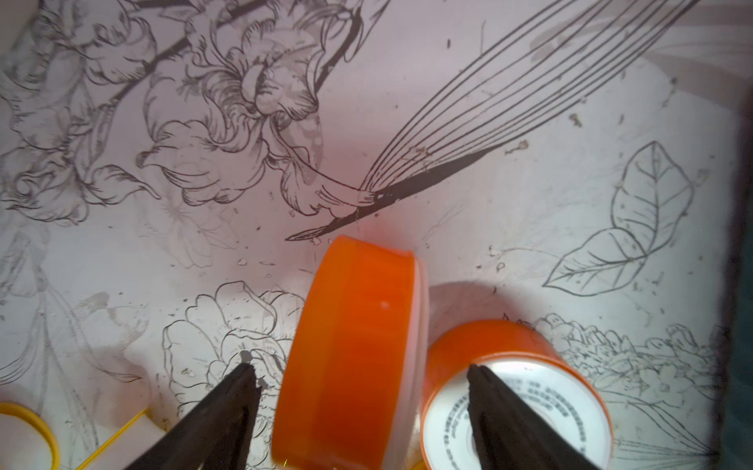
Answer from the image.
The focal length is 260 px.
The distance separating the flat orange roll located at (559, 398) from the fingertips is 6.8 centimeters.
